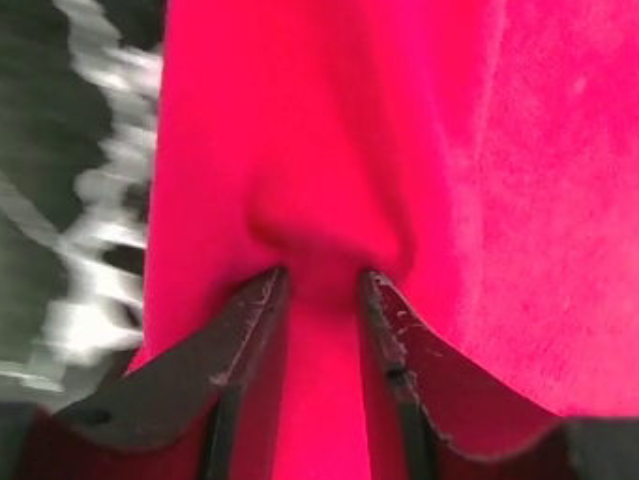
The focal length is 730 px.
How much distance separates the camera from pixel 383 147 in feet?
0.45

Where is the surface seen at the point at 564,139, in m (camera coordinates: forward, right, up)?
(0.152, 0.051, 0.021)

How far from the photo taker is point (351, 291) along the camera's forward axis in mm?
146

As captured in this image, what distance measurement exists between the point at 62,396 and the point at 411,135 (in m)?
0.09

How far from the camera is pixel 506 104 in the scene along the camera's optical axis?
146 mm

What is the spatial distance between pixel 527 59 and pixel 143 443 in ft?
0.37

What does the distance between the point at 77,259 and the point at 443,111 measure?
7.5cm

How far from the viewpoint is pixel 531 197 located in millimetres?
152

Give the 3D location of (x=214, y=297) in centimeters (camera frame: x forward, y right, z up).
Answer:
(14.0, -2.0, -1.1)

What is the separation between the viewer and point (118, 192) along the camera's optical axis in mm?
137

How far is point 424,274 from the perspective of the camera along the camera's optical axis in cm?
14.8

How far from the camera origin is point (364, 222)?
0.465 feet

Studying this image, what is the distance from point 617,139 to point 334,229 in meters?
0.07

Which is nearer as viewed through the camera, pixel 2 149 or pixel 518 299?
pixel 2 149

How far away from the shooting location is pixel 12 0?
12.3 cm

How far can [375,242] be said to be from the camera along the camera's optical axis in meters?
0.14

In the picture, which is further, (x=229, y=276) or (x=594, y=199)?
(x=594, y=199)

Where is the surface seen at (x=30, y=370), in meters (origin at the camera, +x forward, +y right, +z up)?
(0.143, -0.056, -0.025)

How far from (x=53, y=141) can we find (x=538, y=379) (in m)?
0.12

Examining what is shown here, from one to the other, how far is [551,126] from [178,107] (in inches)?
2.99

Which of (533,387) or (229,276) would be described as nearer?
(229,276)
